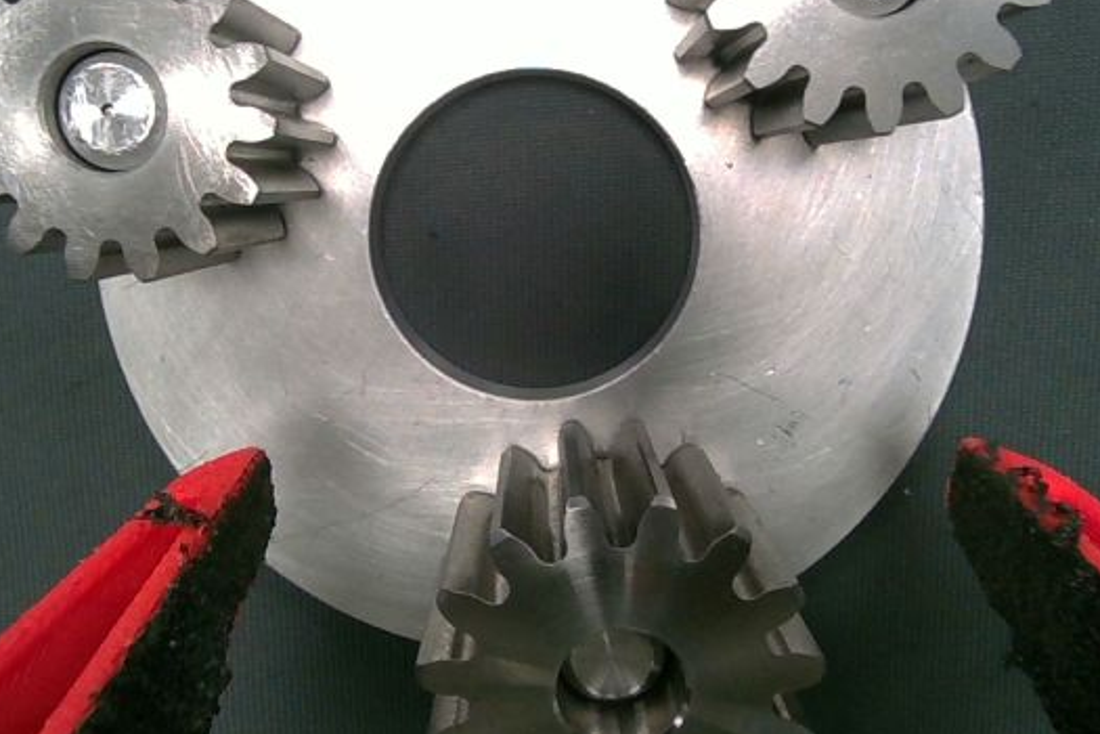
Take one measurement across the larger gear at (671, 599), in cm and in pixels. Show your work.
Physical span ≈ 4.5 cm
Edge pixels: (436, 599), (803, 599)
Apparent span = 803 - 436 = 367 px
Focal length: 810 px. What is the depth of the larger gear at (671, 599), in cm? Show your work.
Distance = focal length × physical span / apparent span = 810 × 4.5 / 367 = 9.9 cm
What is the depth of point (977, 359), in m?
0.13
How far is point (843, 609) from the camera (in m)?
0.13
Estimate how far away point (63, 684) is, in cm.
6.6
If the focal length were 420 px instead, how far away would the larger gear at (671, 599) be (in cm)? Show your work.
Distance = focal length × physical span / apparent span = 420 × 4.5 / 367 = 5.1 cm
